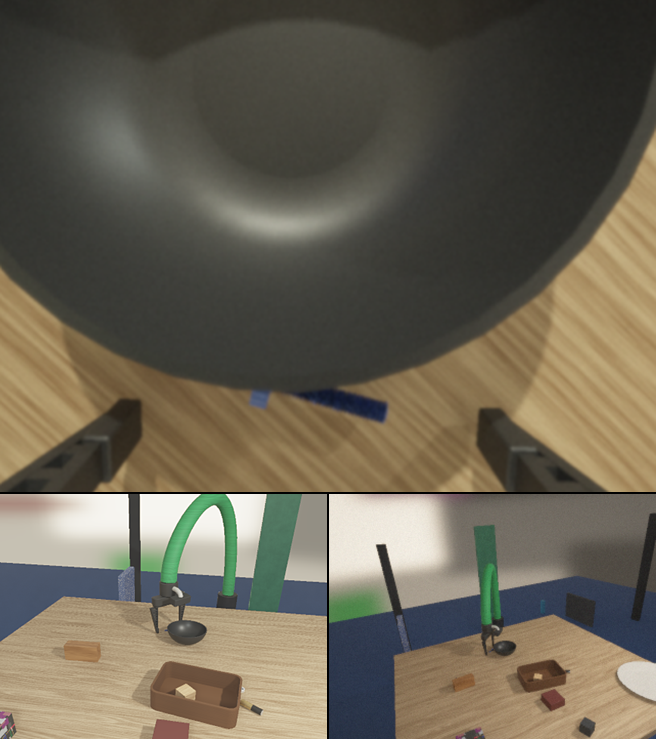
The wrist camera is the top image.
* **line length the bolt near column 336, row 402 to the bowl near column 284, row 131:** 7.0cm.
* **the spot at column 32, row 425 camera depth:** 12.6cm.
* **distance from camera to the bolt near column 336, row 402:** 11.6cm.
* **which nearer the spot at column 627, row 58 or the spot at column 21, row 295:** The spot at column 627, row 58.
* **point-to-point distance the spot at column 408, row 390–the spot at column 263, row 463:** 4.6cm.
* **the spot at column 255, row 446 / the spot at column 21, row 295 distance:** 7.8cm.
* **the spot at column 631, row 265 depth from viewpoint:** 12.2cm.
